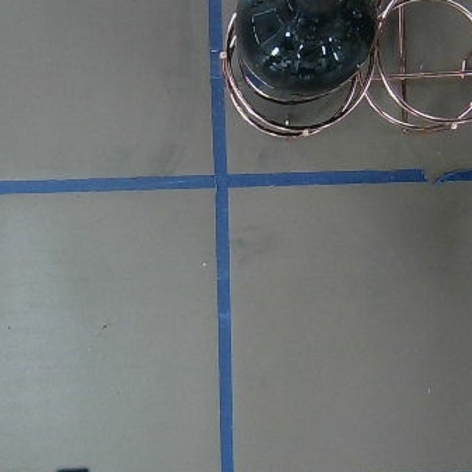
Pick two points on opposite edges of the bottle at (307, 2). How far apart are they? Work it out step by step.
True size ≈ 6.6 cm
Opposite edges: (239, 5), (373, 0)
Size in pixels = sqrt((373 - 239)^2 + (5 - 0)^2) = 134 px
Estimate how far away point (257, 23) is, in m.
0.32
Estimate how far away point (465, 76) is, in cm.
47.6
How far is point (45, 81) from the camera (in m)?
0.48
